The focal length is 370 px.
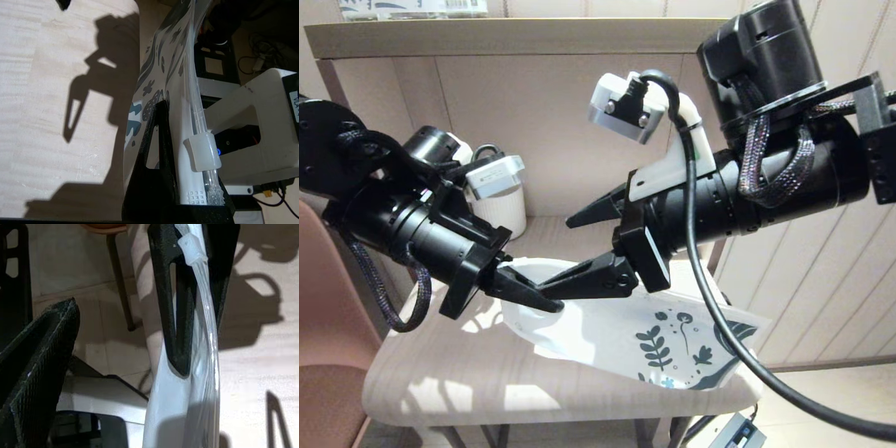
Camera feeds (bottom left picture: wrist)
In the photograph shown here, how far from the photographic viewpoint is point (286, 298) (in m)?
0.30

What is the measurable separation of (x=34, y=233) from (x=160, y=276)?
4.263 ft

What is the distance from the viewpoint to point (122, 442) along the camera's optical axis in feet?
2.57

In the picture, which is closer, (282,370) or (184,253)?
(184,253)

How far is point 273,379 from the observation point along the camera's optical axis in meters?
0.28

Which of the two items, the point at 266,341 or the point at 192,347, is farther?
the point at 266,341

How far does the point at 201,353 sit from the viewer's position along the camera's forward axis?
0.15 metres

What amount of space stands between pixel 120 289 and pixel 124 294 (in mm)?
27

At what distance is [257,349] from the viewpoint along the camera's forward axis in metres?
0.29

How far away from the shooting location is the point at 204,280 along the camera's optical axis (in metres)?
0.14

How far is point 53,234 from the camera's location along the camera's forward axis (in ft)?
4.36

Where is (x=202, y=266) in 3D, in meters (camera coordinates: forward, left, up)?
(0.141, -0.021, 0.027)

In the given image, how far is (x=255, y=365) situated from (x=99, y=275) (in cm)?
101.2

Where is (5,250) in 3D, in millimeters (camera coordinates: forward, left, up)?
(555, 211, 127)

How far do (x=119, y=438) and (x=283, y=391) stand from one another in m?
0.57

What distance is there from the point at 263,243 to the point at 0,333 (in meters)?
0.37

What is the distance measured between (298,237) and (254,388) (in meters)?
0.15

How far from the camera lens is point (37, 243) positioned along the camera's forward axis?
1.32 m

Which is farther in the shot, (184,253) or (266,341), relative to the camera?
(266,341)

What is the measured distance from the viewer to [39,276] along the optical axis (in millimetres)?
1277

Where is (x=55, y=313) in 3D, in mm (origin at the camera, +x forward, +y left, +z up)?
(103, 25, 6)
